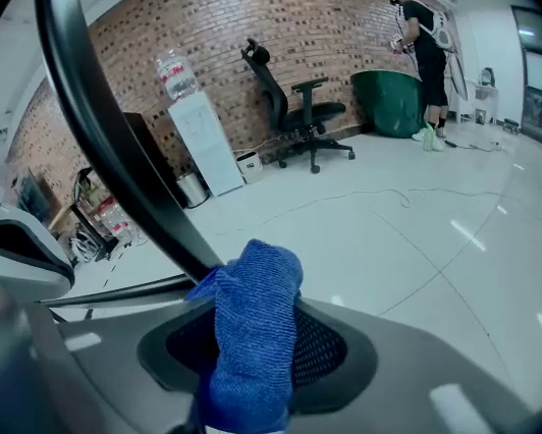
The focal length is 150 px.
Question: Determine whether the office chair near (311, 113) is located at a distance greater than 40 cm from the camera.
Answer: yes

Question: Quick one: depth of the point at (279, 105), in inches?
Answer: 35.7

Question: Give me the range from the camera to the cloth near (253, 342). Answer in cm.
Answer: 6.4

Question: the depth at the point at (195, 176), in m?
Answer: 1.174

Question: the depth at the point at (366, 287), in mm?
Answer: 397

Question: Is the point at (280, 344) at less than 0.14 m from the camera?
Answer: yes

